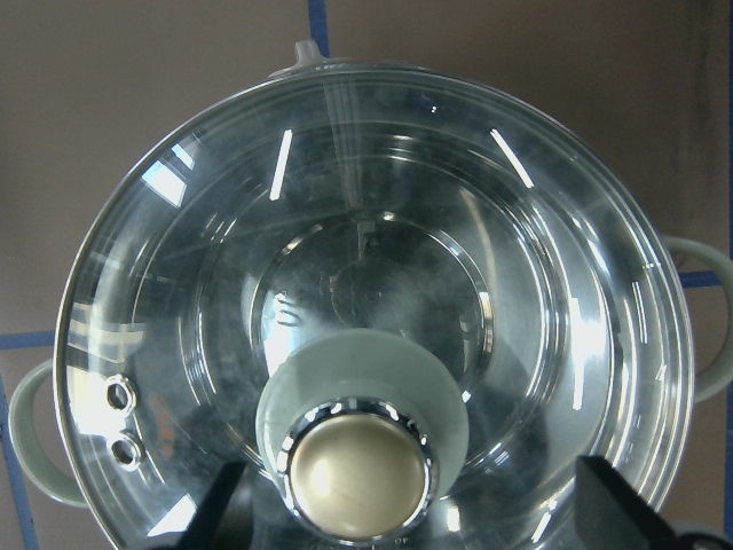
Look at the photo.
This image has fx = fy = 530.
Prompt: The point at (332, 397) to the point at (178, 92), how far?
Options: 451 mm | 247 mm | 135 mm | 74 mm
Response: 247 mm

Prompt: Find the depth of the point at (68, 152).
Options: 325 mm | 165 mm
Response: 325 mm

Prompt: depth of the point at (652, 116)
Options: 312 mm | 461 mm
Response: 312 mm

Prompt: Could you check if the point at (332, 397) is closer to the camera than 300 mm?
Options: No | Yes
Response: Yes

Prompt: Is the point at (10, 57) in excess of 100 mm from the lens?
Options: No | Yes
Response: Yes

Prompt: The point at (178, 92) nearer to the lens than the point at (348, 432)?
Options: Yes | No
Response: No

Prompt: Compute the depth of the point at (172, 505) in camera coordinates.
Options: 143 mm | 92 mm | 60 mm | 220 mm
Response: 220 mm

Prompt: For the log: distance between the point at (652, 116) and the point at (68, 152)?
Options: 354 mm | 710 mm
Response: 354 mm

